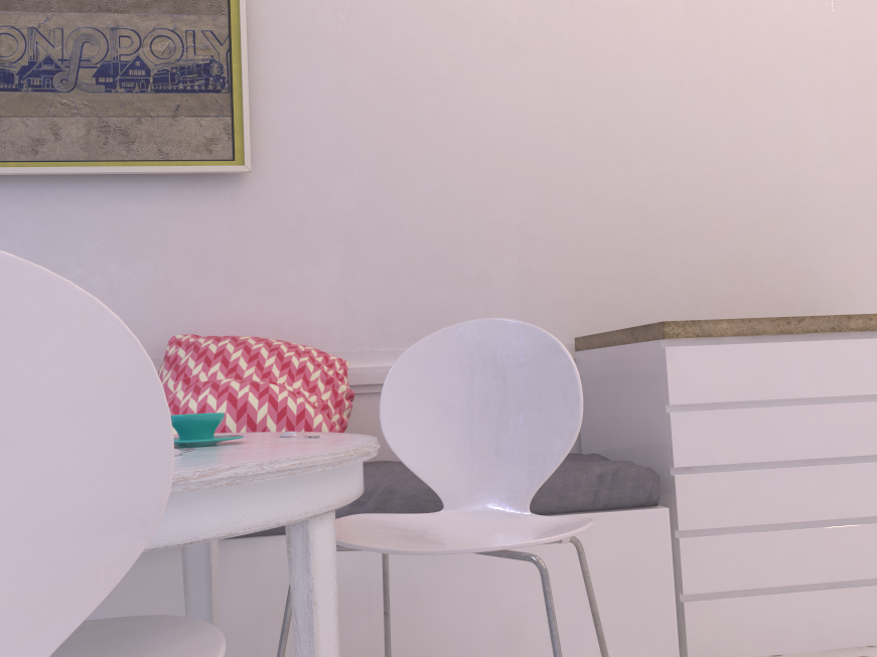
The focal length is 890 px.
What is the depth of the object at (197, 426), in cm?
140.2
